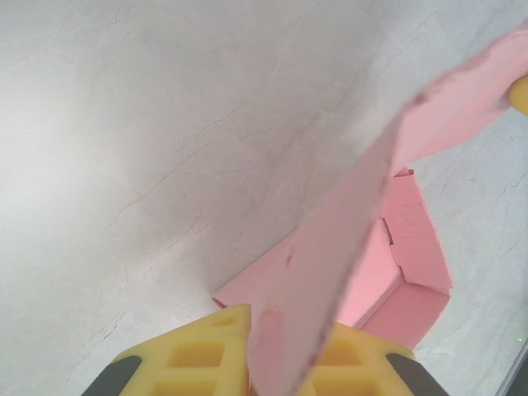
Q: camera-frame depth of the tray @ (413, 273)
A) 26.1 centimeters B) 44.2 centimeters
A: A) 26.1 centimeters
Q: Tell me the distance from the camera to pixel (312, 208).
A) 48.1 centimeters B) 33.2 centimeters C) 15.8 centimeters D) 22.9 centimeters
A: D) 22.9 centimeters
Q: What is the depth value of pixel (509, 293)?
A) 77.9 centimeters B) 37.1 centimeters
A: B) 37.1 centimeters
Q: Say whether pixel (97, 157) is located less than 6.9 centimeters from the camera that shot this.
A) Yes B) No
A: B) No
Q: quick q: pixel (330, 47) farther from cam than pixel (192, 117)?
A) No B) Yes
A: B) Yes
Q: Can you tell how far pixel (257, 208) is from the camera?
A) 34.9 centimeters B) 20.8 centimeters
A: B) 20.8 centimeters
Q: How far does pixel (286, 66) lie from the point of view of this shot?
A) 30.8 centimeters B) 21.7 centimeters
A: B) 21.7 centimeters
